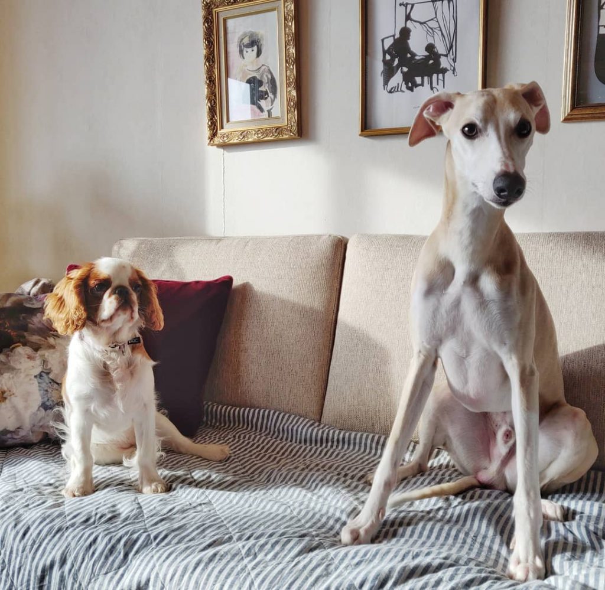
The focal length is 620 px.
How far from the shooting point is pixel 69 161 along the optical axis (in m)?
2.74

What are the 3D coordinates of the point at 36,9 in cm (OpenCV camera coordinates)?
(-117, -125, 272)

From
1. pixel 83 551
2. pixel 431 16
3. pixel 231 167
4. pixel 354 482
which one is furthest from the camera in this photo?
pixel 231 167

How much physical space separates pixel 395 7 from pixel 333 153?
51 centimetres

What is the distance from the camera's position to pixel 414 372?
4.25 feet

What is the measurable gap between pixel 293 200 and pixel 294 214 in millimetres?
50

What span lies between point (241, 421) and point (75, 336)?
0.61 metres

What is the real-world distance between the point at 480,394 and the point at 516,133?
0.53m

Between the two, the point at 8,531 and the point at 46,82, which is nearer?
the point at 8,531

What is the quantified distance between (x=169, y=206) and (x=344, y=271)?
3.21ft

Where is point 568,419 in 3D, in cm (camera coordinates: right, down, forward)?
(56, 26, 130)

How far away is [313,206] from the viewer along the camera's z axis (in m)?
2.26

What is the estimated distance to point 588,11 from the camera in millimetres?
1757

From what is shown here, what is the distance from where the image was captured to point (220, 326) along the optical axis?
6.34 feet

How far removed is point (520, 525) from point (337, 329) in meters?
0.86

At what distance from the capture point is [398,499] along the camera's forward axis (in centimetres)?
132

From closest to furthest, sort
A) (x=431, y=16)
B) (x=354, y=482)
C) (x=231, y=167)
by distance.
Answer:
(x=354, y=482) < (x=431, y=16) < (x=231, y=167)

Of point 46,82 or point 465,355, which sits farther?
point 46,82

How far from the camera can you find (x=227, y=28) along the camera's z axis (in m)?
2.30

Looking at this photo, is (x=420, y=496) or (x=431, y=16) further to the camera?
(x=431, y=16)

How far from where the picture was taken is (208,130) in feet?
7.81

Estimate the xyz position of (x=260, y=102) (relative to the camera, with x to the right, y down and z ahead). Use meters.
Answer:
(-0.16, -0.71, 2.28)

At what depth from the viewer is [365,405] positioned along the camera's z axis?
5.64ft
